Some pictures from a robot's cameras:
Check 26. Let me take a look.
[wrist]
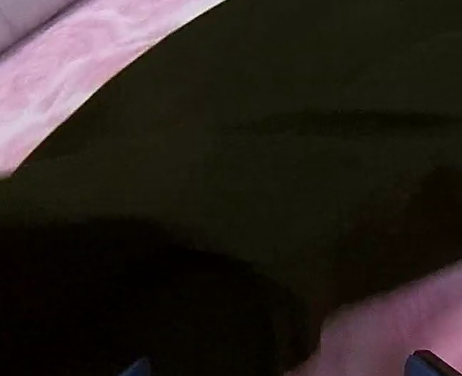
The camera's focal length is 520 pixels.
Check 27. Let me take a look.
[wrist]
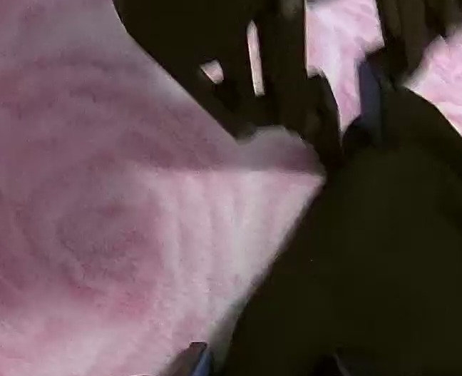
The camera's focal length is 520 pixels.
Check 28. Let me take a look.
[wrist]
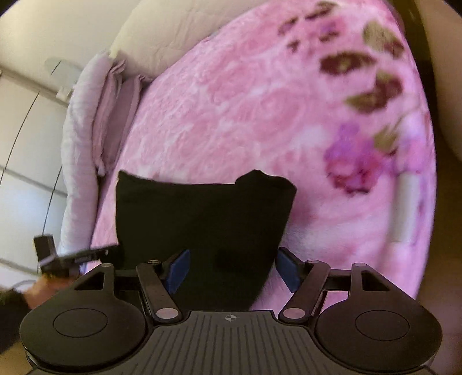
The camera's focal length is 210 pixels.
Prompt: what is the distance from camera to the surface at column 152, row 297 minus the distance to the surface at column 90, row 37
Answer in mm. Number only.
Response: -657

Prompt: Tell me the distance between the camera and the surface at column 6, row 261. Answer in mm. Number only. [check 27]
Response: 155

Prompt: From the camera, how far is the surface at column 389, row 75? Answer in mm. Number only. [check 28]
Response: 123

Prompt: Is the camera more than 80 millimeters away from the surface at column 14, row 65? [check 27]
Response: yes

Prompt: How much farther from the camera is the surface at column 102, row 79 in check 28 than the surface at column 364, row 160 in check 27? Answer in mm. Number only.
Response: 374

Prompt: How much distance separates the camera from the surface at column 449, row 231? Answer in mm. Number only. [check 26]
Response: 168

